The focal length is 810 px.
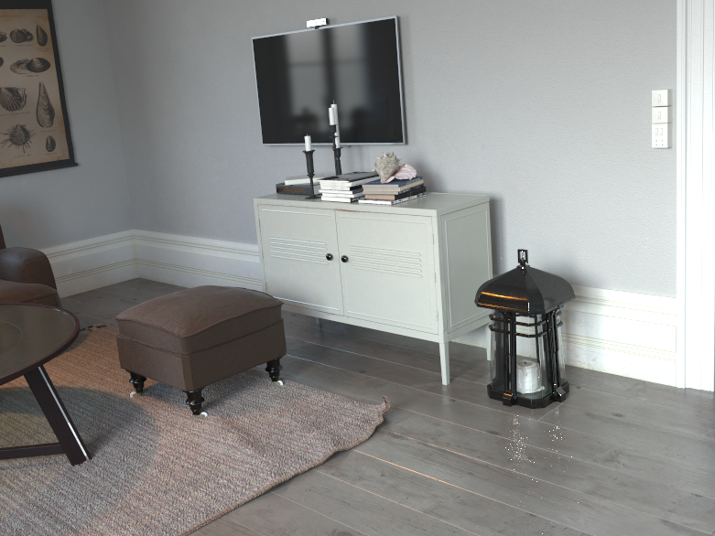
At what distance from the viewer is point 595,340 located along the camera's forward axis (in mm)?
3486

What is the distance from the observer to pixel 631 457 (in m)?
2.75

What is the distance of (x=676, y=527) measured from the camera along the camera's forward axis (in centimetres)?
234

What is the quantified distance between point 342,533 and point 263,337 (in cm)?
119

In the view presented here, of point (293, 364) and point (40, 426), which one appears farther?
point (293, 364)

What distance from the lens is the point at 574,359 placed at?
3.57m

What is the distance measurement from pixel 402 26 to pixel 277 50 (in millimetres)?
852

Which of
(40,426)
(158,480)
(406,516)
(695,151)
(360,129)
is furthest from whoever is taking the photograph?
(360,129)

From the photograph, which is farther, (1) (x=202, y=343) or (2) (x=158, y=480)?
(1) (x=202, y=343)

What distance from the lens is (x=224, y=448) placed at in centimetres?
297

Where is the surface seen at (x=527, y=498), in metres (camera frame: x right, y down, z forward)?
(0.52, 0.71, 2.54)

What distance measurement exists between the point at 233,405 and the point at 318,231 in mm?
910

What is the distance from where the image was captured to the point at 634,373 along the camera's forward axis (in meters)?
3.39

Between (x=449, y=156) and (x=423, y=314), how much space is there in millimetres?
819

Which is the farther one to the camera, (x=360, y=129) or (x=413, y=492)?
(x=360, y=129)

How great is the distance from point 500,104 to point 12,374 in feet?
7.45

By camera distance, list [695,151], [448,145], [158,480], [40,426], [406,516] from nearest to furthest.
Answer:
[406,516], [158,480], [695,151], [40,426], [448,145]

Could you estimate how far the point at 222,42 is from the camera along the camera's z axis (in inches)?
187

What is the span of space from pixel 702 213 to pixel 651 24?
73 centimetres

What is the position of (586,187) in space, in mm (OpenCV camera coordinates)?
(946, -332, 3396)

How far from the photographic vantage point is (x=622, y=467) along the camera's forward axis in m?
2.69

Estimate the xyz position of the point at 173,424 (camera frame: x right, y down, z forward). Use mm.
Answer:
(-740, 631, 3253)

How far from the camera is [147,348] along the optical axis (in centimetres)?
333
